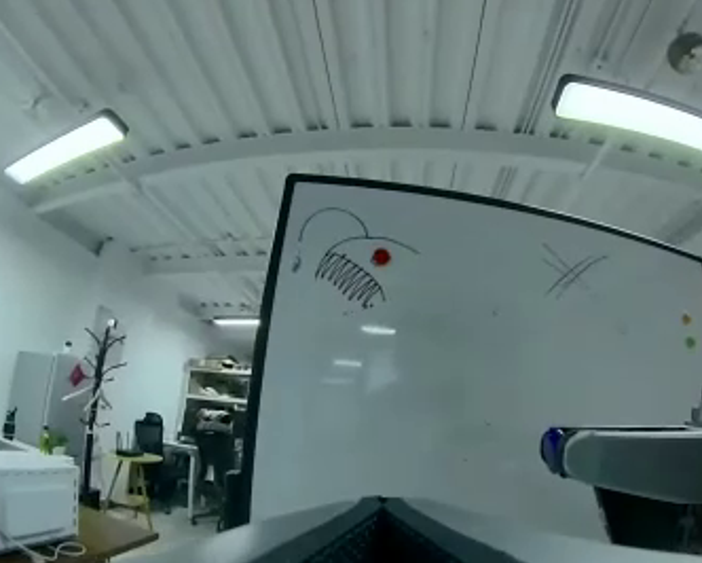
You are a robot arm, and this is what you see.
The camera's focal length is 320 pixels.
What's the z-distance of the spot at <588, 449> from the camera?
Roughly 115 mm.
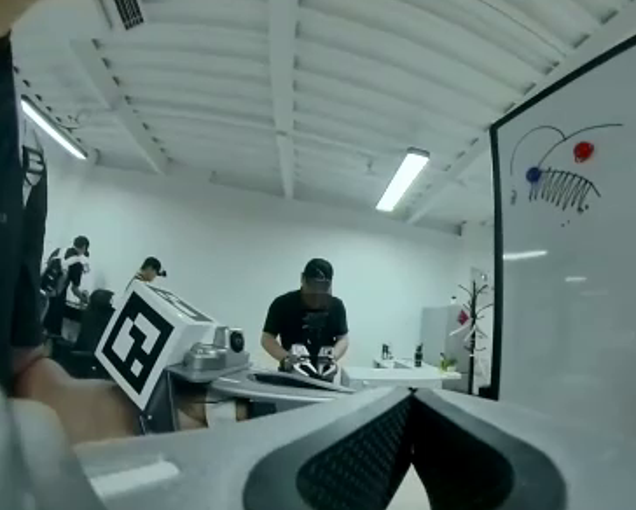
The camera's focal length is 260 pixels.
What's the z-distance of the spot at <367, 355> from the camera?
Roughly 3226 mm.
